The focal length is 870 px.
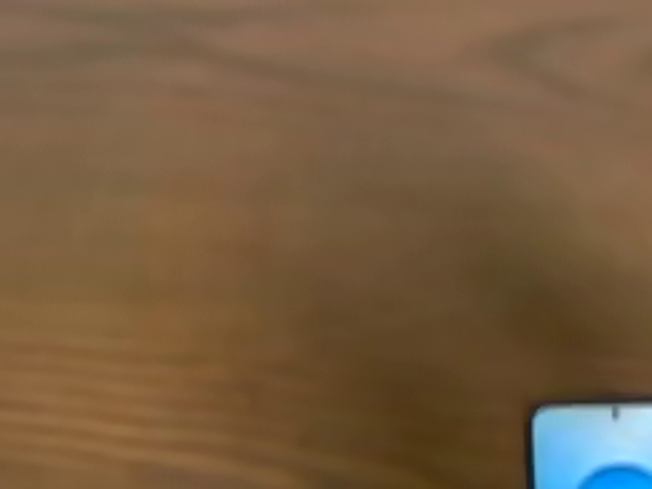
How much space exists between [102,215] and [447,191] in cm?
17.0

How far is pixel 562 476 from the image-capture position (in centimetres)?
33.8

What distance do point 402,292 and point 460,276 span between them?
29mm

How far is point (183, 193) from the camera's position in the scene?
0.457 metres

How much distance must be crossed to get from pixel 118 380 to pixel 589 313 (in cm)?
21.3

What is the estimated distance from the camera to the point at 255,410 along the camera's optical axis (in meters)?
0.386

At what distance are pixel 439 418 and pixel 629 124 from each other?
0.191 meters

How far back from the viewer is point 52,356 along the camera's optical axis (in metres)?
0.417

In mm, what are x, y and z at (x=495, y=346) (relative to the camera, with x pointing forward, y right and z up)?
(385, 77, -46)

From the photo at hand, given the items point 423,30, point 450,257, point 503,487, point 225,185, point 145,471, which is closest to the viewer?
point 503,487

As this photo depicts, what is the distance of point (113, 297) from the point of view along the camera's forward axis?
0.430 metres

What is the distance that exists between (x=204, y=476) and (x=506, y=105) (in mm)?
241

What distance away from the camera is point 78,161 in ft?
1.569

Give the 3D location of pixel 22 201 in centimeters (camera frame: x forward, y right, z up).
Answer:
(46.9, -14.7, 2.0)

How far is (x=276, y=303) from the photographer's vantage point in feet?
1.360

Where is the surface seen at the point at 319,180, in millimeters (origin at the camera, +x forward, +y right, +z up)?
(450, -1, 32)

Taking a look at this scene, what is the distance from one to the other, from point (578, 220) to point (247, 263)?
16.1 centimetres

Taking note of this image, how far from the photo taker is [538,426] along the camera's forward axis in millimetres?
352

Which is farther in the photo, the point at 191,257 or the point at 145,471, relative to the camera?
the point at 191,257

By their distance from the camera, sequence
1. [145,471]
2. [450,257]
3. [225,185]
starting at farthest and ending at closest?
[225,185]
[450,257]
[145,471]

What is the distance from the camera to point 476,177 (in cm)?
43.6

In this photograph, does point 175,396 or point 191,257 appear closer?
point 175,396

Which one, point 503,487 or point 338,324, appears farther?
point 338,324
